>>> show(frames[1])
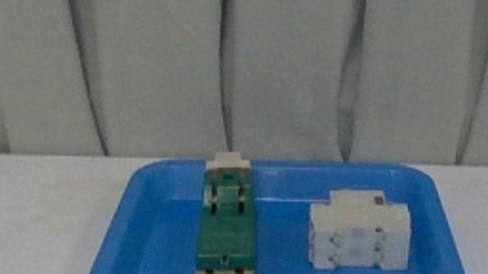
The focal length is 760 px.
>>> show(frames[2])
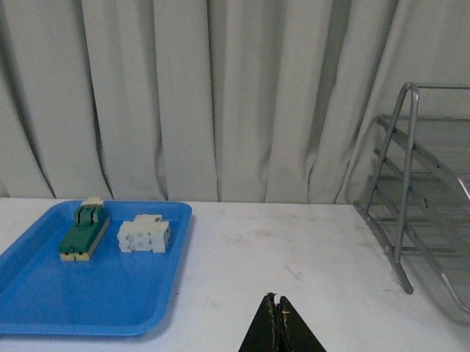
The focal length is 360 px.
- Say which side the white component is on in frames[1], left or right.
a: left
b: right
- b: right
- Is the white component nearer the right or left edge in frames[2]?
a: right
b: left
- b: left
